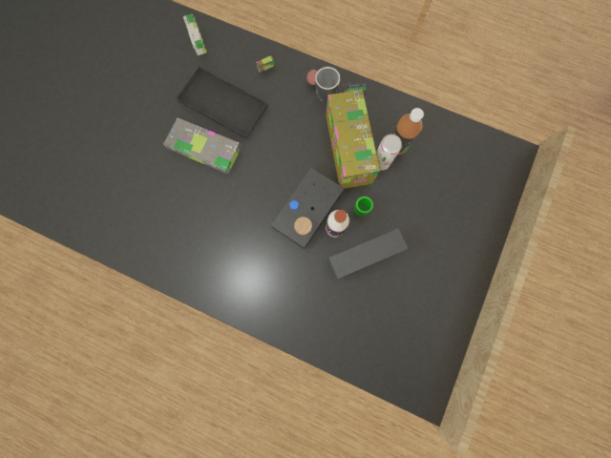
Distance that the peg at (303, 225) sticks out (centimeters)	1.8
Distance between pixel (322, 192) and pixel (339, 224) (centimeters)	14.5
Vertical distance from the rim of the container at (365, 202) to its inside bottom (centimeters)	5.2
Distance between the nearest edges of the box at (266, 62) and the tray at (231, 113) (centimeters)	8.6
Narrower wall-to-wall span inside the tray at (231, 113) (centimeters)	12.2
